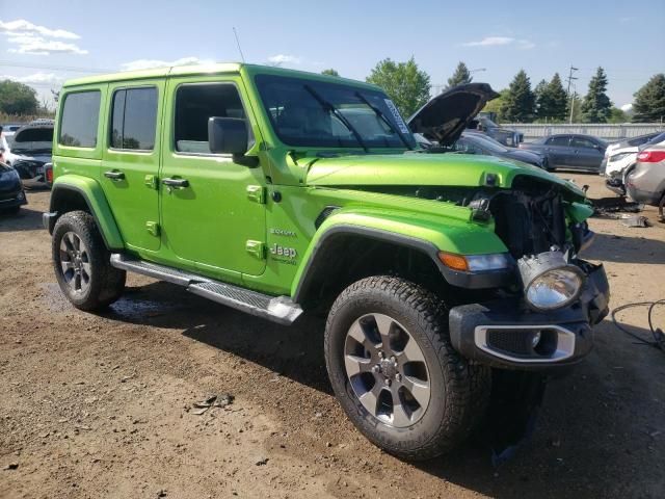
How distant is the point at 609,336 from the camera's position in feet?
15.4

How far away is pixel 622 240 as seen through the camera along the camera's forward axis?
333 inches

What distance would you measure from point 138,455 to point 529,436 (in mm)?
2087

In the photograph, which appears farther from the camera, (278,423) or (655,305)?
(655,305)

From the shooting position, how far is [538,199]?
10.1ft

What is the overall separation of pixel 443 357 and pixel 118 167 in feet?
10.8

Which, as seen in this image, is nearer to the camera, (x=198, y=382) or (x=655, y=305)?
(x=198, y=382)

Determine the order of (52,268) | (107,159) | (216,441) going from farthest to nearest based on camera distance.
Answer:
(52,268)
(107,159)
(216,441)

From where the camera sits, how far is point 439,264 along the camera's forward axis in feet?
8.67

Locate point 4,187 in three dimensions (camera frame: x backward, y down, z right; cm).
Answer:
(-1080, -120, -635)

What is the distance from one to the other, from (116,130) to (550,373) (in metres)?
3.91

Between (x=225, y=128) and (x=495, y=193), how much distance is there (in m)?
1.60

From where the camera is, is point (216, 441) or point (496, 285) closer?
point (496, 285)

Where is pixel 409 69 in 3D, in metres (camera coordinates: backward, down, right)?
(-57.44, -18.55, 7.97)

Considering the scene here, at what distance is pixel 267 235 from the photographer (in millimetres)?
3600

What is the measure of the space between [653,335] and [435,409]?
2952 millimetres

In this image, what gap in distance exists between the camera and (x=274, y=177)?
3492 mm

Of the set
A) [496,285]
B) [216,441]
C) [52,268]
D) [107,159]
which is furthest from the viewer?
[52,268]

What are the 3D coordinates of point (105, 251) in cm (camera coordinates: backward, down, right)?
(-503, 1, -205)

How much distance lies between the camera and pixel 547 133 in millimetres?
40625

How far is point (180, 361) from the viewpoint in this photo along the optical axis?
166 inches

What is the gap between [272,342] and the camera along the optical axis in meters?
4.57

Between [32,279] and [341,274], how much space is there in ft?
15.3
